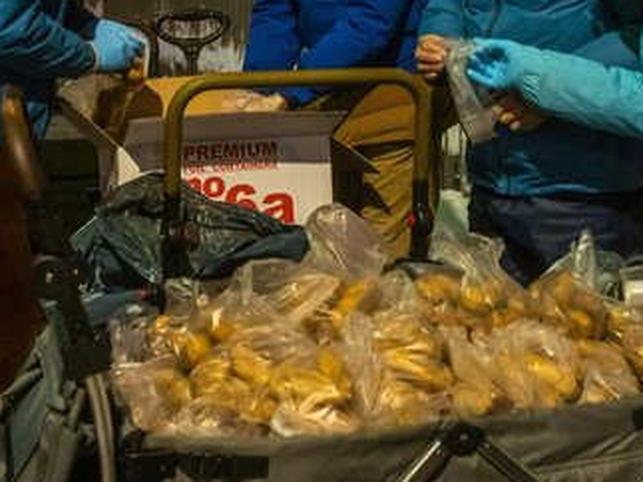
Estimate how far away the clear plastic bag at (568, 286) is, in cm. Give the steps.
Opposite edges: (583, 233), (582, 339)
True size ≈ 20.2 cm
Apparent size = √((583 - 582)² + (339 - 233)²) = 106 px
Focal length ≈ 1470 px
Depth = focal length · true size / apparent size = 1470 · 20.2 / 106 = 280.1 cm
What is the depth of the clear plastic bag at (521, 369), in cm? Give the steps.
Opposite edges: (485, 364), (581, 364)
True size ≈ 16.3 cm
Apparent size = 581 - 485 = 96 px
Depth = focal length · true size / apparent size = 1470 · 16.3 / 96 = 249.6 cm
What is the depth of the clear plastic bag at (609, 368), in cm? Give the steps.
Opposite edges: (582, 387), (641, 387)
True size ≈ 10.2 cm
Apparent size = 641 - 582 = 59 px
Depth = focal length · true size / apparent size = 1470 · 10.2 / 59 = 254.1 cm
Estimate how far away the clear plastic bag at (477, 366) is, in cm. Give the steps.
Opposite edges: (449, 326), (481, 416)
True size ≈ 15.9 cm
Apparent size = √((481 - 449)² + (416 - 326)²) = 96 px
Depth = focal length · true size / apparent size = 1470 · 15.9 / 96 = 243.5 cm
